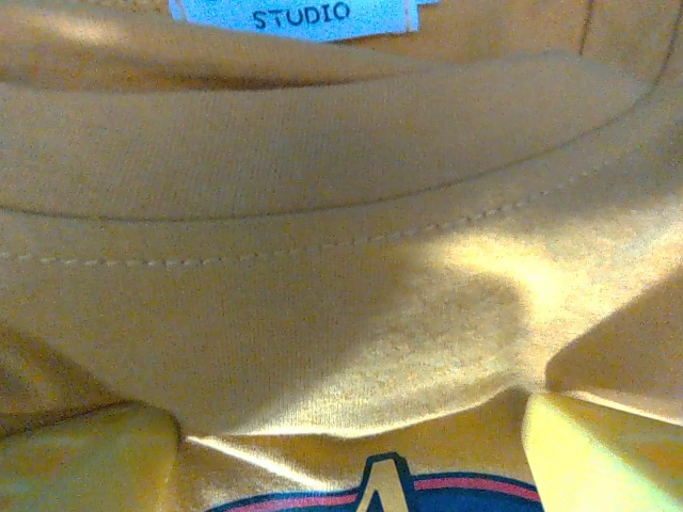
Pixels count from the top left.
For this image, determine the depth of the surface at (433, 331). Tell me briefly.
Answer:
The surface at (433, 331) sits 8.8 centimetres from the camera.
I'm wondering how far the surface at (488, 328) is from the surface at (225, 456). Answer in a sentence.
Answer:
The actual distance between the surface at (225, 456) and the surface at (488, 328) is close to 7.0 centimetres.
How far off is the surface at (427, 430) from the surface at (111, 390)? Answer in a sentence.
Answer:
From the surface at (111, 390) to the surface at (427, 430) it is 7.3 centimetres.
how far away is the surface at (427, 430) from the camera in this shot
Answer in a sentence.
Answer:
The z-distance from the camera to the surface at (427, 430) is 10.3 centimetres.
